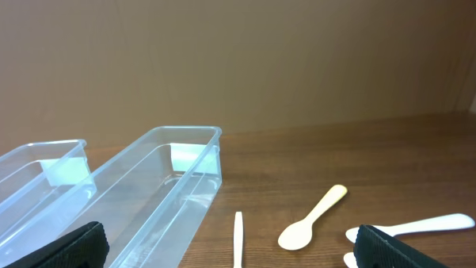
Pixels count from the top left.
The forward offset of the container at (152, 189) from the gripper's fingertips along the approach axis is 29.1 centimeters.
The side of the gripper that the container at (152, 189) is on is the left.
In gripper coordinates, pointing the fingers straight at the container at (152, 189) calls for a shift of 13.5 centimeters left and 18.3 centimeters down.
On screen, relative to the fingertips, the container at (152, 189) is higher.
